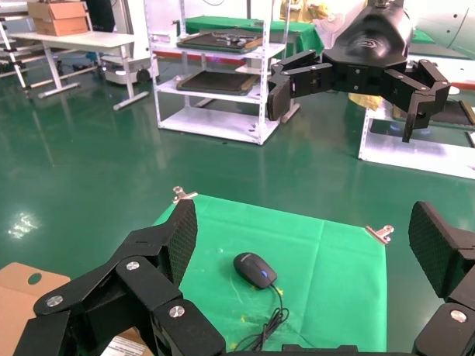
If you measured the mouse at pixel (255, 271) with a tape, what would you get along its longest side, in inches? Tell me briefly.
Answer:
I'd say 3.8 inches.
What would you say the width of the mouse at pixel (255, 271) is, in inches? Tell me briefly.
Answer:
About 2.0 inches, judging by the image.
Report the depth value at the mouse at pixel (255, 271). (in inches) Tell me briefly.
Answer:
Approximately 27.3 inches.
